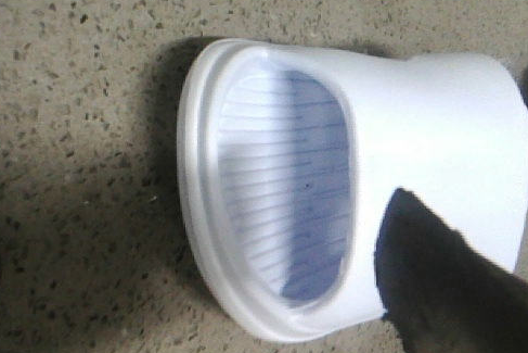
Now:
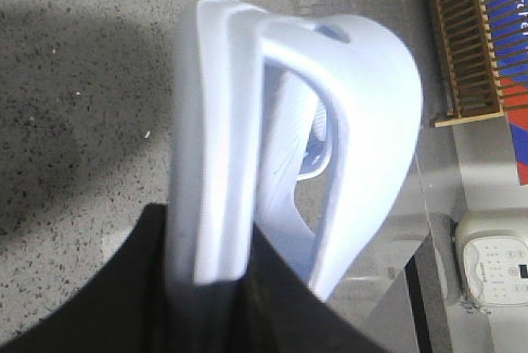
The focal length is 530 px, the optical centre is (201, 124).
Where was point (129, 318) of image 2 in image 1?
on the gripper
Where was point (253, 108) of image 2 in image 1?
moved
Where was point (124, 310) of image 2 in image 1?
on the gripper
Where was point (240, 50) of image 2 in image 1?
moved
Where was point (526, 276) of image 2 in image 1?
out of view
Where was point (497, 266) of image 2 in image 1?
out of view
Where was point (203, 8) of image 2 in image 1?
moved
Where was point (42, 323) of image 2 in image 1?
on the gripper
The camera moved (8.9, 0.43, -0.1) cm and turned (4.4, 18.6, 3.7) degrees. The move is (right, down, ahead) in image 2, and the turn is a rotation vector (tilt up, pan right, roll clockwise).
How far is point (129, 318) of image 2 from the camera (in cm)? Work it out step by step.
Same point in image 1: it moves with the camera, so can't triangulate
Depth by eye ≈ 7.2 cm
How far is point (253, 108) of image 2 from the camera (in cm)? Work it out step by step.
Same point in image 1: it moved, so can't triangulate
Depth by eye ≈ 10.3 cm
